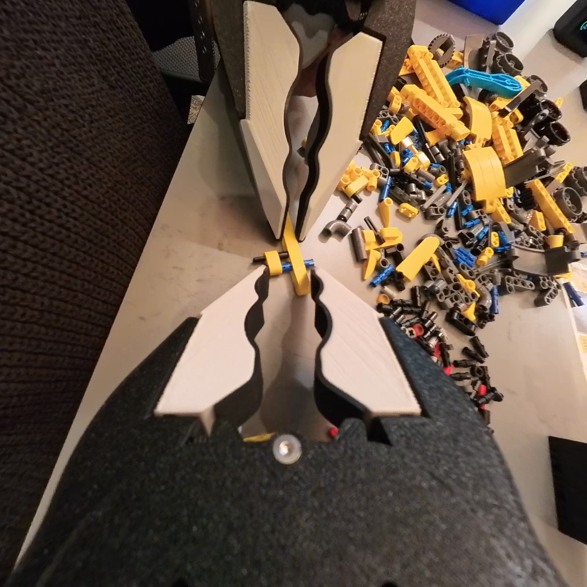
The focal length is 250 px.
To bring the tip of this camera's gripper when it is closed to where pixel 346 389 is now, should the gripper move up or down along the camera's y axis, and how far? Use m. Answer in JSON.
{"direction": "down", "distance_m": 0.041}

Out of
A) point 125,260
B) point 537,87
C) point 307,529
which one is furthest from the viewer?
point 537,87

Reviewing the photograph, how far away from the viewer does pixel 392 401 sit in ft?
0.216

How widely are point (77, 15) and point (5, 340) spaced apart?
143mm

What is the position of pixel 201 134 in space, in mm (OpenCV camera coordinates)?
(-64, -111, 172)

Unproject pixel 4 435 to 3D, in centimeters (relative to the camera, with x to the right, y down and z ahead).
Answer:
(-12.2, 6.0, 10.4)

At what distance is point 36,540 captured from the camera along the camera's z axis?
0.138ft

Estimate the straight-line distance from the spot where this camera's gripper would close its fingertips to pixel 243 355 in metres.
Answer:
0.083

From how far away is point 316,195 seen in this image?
14.1cm

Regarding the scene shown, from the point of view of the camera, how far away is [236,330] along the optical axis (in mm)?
89

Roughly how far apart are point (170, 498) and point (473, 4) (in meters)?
0.586

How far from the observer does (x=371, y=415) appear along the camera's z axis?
0.207ft

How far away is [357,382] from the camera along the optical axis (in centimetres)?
7.1

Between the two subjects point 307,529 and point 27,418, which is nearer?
point 307,529

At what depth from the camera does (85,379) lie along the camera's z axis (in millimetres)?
123

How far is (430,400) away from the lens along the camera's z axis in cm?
6.6

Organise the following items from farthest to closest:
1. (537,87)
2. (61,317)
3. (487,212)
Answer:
(537,87), (487,212), (61,317)

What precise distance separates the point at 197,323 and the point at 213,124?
0.159 m

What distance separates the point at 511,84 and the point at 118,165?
0.390 metres

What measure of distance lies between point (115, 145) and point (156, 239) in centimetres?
4.8

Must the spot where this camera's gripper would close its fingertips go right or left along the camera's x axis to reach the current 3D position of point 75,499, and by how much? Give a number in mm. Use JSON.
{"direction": "left", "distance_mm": 43}

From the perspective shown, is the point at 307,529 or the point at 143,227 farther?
the point at 143,227

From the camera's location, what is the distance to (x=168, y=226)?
0.481ft

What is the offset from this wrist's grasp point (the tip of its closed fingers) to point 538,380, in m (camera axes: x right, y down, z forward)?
(0.190, 0.082, 0.038)

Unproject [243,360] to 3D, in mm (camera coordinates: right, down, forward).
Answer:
(-16, 21, 77)

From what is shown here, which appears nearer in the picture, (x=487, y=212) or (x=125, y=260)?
(x=125, y=260)
